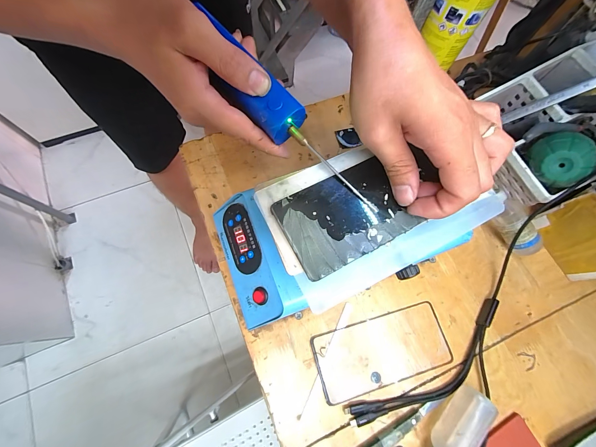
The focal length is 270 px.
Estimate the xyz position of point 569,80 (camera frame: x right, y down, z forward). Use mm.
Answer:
(347, -183, 347)

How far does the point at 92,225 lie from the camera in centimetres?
103.6

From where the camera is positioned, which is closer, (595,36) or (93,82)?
(595,36)

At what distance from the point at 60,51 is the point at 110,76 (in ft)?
0.310

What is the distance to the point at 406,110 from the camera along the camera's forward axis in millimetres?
176

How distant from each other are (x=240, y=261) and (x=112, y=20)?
0.214 meters

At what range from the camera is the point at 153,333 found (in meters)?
0.895

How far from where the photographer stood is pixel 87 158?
1.114 meters

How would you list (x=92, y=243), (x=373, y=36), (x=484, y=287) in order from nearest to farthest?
1. (x=373, y=36)
2. (x=484, y=287)
3. (x=92, y=243)

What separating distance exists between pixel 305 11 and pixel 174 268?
96.9 cm

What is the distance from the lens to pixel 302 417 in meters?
0.283

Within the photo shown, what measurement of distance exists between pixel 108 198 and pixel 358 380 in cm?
116.5

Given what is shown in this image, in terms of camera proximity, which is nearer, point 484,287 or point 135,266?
point 484,287

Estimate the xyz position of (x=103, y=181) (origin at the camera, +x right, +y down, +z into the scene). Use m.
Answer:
(-0.788, -0.171, 1.097)

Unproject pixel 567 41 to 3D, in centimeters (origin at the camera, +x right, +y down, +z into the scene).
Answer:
(35.9, -24.2, 36.0)

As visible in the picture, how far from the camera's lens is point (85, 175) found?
109.5 centimetres

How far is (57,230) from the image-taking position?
98.8 cm

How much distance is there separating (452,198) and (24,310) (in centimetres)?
111.7

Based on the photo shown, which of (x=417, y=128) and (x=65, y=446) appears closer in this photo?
(x=417, y=128)

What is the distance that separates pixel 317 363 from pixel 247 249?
0.491 ft

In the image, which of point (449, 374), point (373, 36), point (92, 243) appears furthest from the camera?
point (92, 243)

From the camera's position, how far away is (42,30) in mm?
232

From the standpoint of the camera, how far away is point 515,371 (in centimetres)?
30.9
